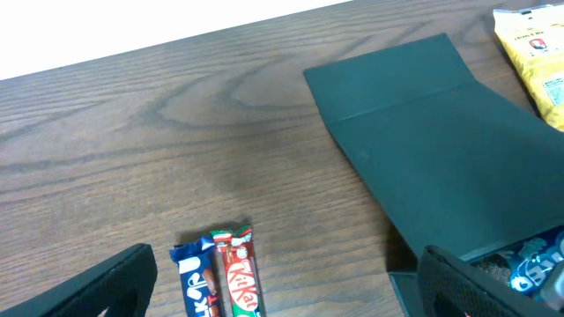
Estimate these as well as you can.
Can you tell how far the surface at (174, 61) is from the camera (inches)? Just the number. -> 13.9
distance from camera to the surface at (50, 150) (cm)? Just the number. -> 30.9
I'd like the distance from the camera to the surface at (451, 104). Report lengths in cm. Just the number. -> 32.5
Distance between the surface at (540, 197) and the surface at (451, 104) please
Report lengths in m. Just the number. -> 0.135
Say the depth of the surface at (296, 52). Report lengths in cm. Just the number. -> 36.1
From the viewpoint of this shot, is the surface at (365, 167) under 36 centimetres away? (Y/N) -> Y
